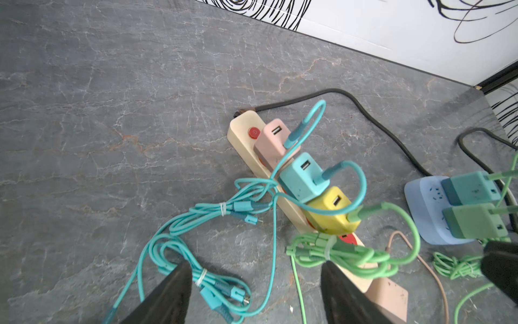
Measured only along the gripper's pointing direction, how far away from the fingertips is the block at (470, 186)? 16.0 centimeters
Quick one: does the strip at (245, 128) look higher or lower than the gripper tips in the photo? higher
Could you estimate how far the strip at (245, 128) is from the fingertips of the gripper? 17.3 centimeters
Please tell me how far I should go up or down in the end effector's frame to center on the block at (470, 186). down by 5.9 centimeters
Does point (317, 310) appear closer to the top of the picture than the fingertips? no
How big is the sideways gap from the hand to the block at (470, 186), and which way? right by 31.4 centimeters
